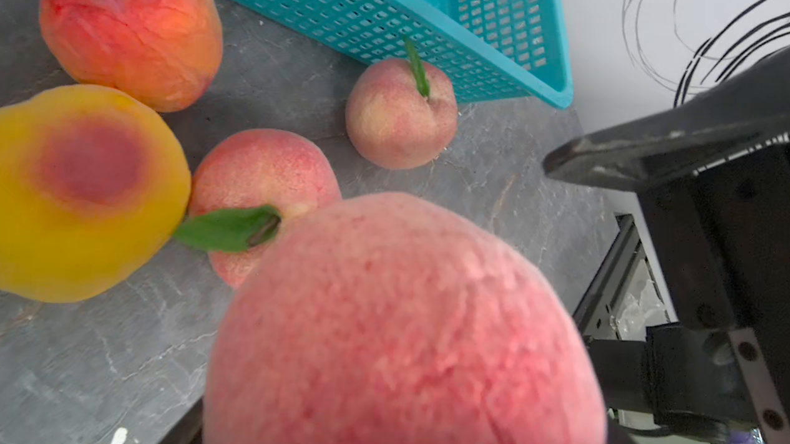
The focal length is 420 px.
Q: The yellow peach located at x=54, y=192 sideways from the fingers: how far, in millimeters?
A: Left by 107 millimeters
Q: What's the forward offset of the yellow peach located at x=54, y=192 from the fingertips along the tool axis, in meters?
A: 0.052 meters
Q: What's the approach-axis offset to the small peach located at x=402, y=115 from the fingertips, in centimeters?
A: 18.8 centimeters
